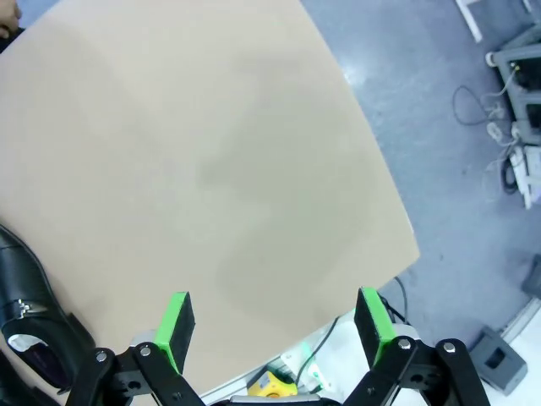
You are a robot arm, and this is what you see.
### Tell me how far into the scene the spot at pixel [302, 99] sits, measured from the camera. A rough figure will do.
0.4 meters.

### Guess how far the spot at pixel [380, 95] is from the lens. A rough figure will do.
1.3 meters.

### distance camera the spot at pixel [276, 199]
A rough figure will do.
0.4 meters.

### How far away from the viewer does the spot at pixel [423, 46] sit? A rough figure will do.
1.3 meters.

